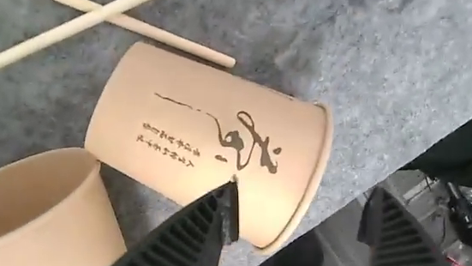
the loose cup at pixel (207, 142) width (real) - 0.057 meters
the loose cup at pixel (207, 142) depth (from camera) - 0.143 meters
